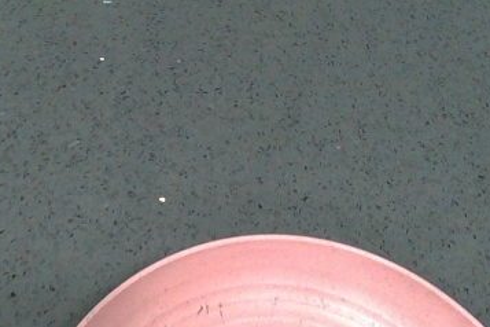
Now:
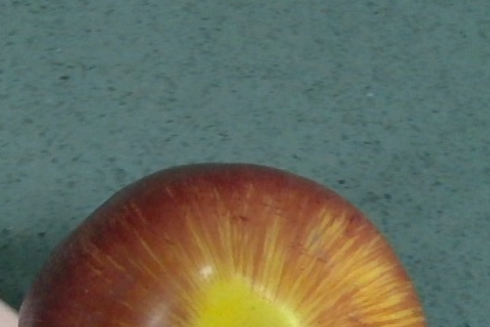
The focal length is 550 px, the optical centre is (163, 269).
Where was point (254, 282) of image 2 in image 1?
moved
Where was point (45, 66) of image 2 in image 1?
[470, 166]
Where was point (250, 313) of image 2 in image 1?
moved
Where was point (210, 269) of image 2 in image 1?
moved
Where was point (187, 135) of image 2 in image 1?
out of view
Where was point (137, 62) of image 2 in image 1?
out of view
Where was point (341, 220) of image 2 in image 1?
moved
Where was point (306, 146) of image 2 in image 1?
out of view
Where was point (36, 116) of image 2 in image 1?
[465, 200]
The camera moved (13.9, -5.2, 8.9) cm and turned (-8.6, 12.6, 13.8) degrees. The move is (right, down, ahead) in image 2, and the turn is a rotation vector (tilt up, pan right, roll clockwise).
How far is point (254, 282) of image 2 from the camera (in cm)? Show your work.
Same point in image 1: it moved, so can't triangulate
Depth by eye ≈ 7.8 cm
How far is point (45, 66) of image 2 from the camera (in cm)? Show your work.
Same point in image 1: (470, 166)
Lens distortion: small
Corrected for the turn = (470, 166) rotated by (8.6, -12.6, -13.8) degrees = (297, 36)
Shift in x = 297 - 45 = 252 px
Pixels from centre = 297 - 163 = 134 px
Depth = (focal length * move right - pixels from centre * move ahead) / shift = (550 * 13.9 - 134 * 8.9) / 252 = (7645 - 1192.6) / 252 = 6452.4 / 252 = 25.6 cm
